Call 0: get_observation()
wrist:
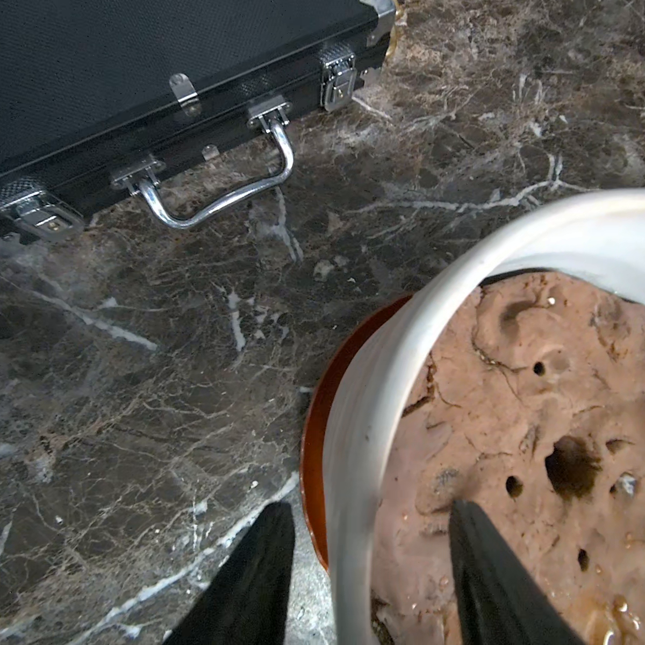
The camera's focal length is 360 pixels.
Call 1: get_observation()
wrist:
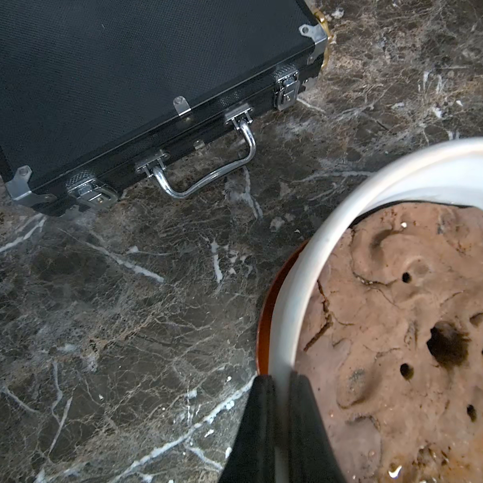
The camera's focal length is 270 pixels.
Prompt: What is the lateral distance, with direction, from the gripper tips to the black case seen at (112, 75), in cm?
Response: Looks like 14 centimetres to the left.

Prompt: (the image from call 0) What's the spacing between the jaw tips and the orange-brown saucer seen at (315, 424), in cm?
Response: The orange-brown saucer seen at (315, 424) is 14 centimetres away.

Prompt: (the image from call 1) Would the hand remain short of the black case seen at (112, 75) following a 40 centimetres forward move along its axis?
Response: no

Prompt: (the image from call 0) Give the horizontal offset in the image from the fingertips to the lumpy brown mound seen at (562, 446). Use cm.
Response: 9 centimetres to the right, more or less.

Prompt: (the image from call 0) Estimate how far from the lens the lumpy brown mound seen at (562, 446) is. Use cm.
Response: About 16 centimetres.

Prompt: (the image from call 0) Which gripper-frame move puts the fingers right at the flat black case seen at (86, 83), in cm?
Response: Go 16 centimetres to the left, 10 centimetres up and 17 centimetres forward.

